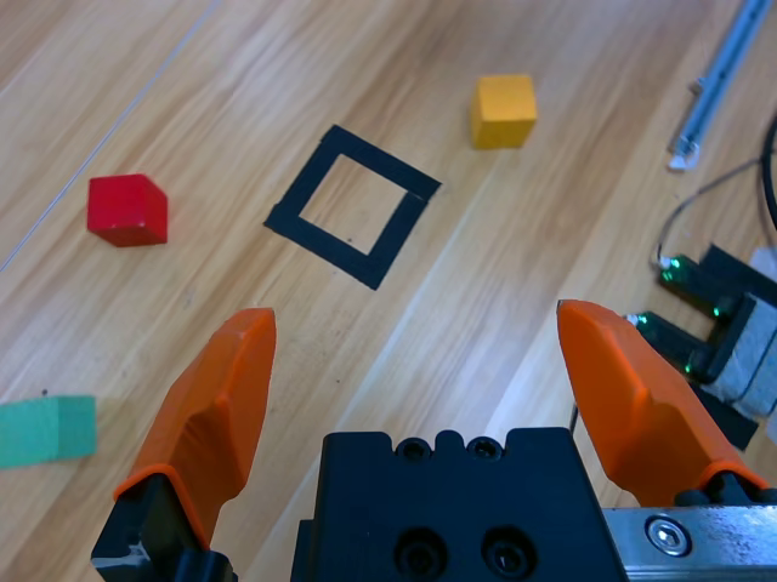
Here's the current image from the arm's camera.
If you widened the canvas to add room next to the yellow cube at (x=504, y=109) on the side away from the metal rail at (x=729, y=73), which edge would you extend, left or right?
=> left
If this image were projected onto a thin translucent screen, which side of the metal rail at (x=729, y=73) would the red cube at (x=128, y=210) seem to be on, right or left, to someone standing beside the projector?
=> left
Nudge the black tape square at (x=386, y=159) a little rightward in the picture: are the red cube at (x=128, y=210) and the black tape square at (x=386, y=159) then closer together or further apart?
=> further apart
In image pixels, stepping by dx = x of the black tape square at (x=386, y=159) minus x of the yellow cube at (x=504, y=109) moves you which way, left or right?
=> left
To move the green cube at (x=47, y=429) to the centre of the picture, should it be slid left or right?
=> right
